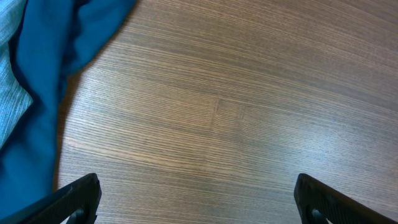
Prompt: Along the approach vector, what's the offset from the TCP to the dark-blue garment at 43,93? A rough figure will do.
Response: 12 cm

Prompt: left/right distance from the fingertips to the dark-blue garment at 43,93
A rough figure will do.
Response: Left by 16 cm

